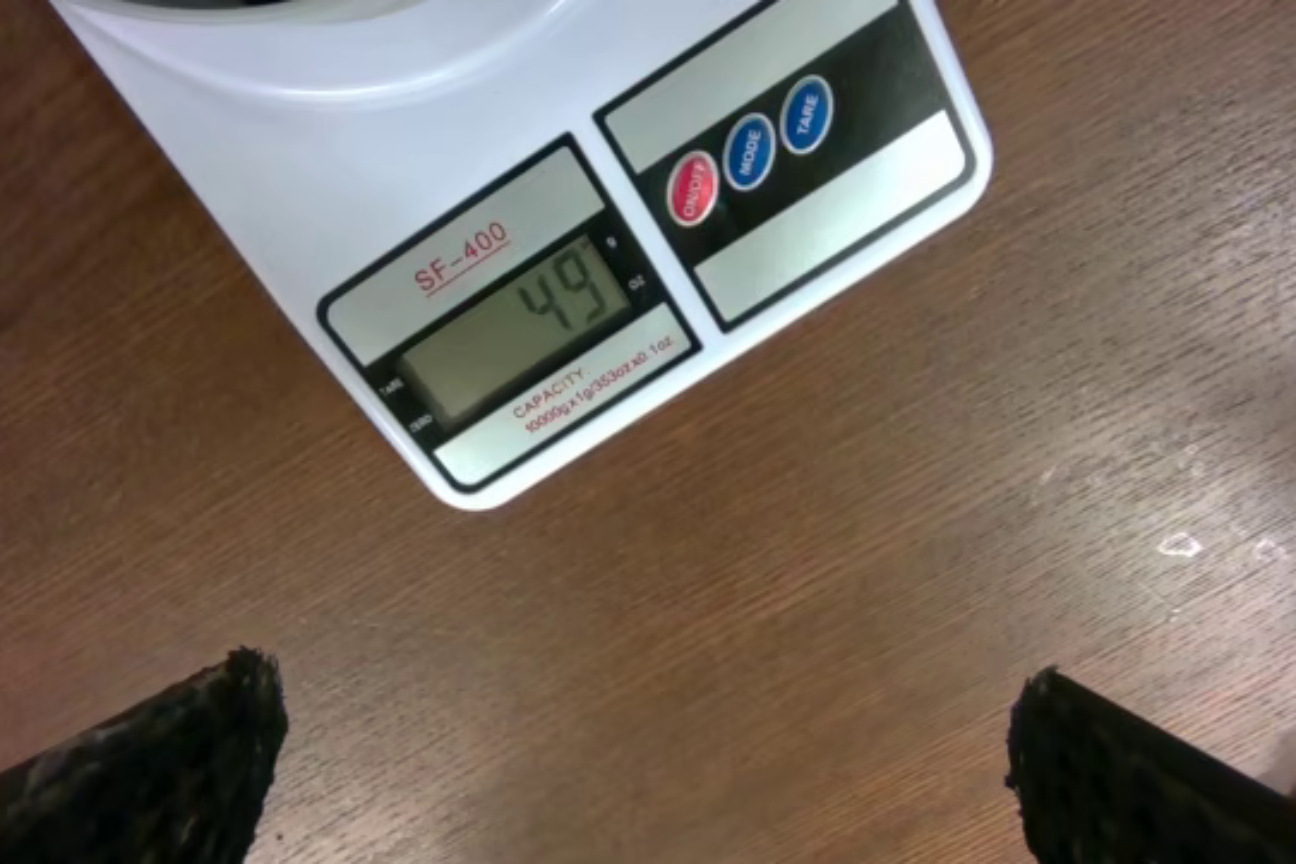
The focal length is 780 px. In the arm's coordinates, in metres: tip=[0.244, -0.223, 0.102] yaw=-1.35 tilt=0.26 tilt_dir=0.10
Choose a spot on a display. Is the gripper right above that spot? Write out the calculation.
Display: pixel (560, 298)
Where the gripper would land: (645, 475)
Offset right in the image ≈ -0.019 m
Offset up in the image ≈ 0.046 m
Image right, in the arm's axes = (cos(yaw), sin(yaw)) = (cos(-1.35), sin(-1.35)) = (0.219, -0.976)
Image up, in the arm's axes = (-sin(yaw), cos(yaw)) = (0.976, 0.219)
Move = offset right × image right + offset up × image up = -0.019 × (0.219, -0.976) + 0.046 × (0.976, 0.219) = (0.041, 0.029) m
Target = tip + move = (0.244, -0.223) + (0.041, 0.029) = (0.285, -0.194) m
Distance to move = √(0.041² + 0.029²) = 0.050 m
Lined up (within 0.02 m)? 0.050 ≥ 0.02, so no
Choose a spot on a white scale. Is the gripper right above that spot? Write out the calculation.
White scale: pixel (546, 193)
Where the gripper would land: (645, 475)
Offset right in the image ≈ -0.021 m
Offset up in the image ≈ 0.069 m
Image right, in the arm's axes = (cos(yaw), sin(yaw)) = (cos(-1.35), sin(-1.35)) = (0.219, -0.976)
Image up, in the arm's axes = (-sin(yaw), cos(yaw)) = (0.976, 0.219)
Move = offset right × image right + offset up × image up = -0.021 × (0.219, -0.976) + 0.069 × (0.976, 0.219) = (0.063, 0.036) m
Target = tip + move = (0.244, -0.223) + (0.063, 0.036) = (0.307, -0.187) m
Distance to move = √(0.063² + 0.036²) = 0.073 m
Lined up (within 0.02 m)? 0.073 ≥ 0.02, so no
